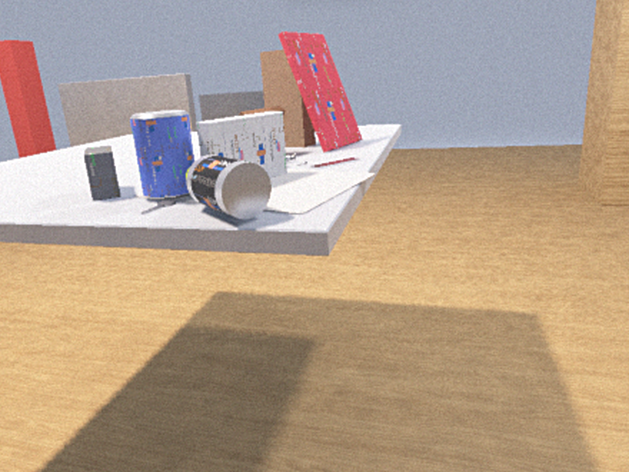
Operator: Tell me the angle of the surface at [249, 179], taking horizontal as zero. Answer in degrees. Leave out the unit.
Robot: 90
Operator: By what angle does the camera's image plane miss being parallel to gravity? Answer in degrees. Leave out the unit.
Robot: 20
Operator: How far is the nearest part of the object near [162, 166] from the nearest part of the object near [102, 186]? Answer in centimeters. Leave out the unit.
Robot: 4
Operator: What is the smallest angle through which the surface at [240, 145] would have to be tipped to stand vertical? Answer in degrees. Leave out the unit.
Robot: 0
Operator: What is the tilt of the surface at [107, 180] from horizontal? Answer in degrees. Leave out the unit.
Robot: 90
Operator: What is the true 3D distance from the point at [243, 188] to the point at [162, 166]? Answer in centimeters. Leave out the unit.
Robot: 16
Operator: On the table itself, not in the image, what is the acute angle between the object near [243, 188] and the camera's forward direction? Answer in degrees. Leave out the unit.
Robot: 37
